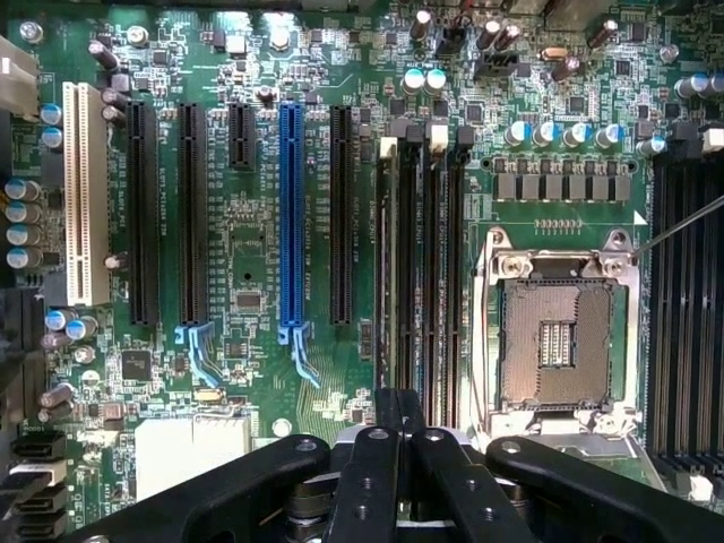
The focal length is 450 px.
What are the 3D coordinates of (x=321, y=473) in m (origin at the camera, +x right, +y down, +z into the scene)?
(-0.009, 0.045, 0.102)

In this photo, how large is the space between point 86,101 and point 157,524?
16.0 cm

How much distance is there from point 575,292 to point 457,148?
83 millimetres

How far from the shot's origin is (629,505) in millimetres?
81

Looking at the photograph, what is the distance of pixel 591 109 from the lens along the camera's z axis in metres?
0.195

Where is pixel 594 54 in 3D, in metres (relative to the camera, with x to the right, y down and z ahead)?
(0.103, -0.098, 0.194)

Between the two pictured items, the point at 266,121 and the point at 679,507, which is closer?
the point at 679,507

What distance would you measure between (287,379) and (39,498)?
11.0 cm

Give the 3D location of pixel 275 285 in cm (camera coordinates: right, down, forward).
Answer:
(-3.7, 0.4, 19.0)

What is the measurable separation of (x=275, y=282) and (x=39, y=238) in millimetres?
99

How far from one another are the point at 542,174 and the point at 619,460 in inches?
5.14

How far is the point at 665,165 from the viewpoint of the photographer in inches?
7.52

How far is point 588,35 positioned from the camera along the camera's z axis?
19.3cm

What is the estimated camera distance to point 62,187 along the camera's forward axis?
0.181 meters

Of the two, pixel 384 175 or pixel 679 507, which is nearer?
pixel 679 507

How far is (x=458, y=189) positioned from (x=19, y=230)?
178 millimetres

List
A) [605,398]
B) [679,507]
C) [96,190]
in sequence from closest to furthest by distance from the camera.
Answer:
1. [679,507]
2. [96,190]
3. [605,398]

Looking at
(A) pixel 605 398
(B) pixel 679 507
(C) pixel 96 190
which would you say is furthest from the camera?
(A) pixel 605 398

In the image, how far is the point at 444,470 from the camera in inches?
3.68

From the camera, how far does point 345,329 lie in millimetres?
193

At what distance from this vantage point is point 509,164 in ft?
0.634

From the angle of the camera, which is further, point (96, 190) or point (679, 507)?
point (96, 190)

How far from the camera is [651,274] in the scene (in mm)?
200
